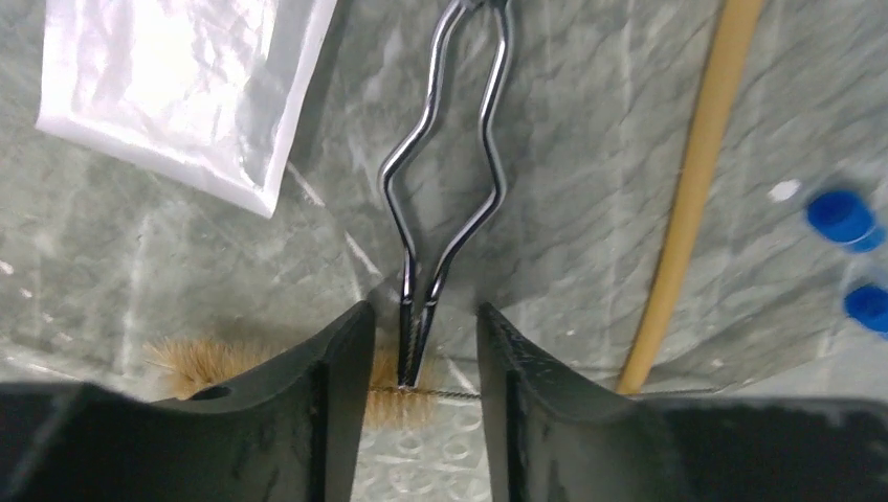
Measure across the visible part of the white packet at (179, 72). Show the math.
Actual span ≈ 5.9 cm
Opposite edges: (44, 33), (300, 108)
Span in pixels = √((300 − 44)² + (108 − 33)²) = 267 px
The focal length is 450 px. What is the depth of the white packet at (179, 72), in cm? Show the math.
Distance = focal length × actual span / span in pixels = 450 × 5.9 / 267 = 9.9 cm
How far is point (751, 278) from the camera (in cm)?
14.4
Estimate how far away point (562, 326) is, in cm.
15.5
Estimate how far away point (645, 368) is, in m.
0.163
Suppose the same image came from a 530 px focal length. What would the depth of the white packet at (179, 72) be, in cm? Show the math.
Distance = focal length × actual span / span in pixels = 530 × 5.9 / 267 = 11.7 cm
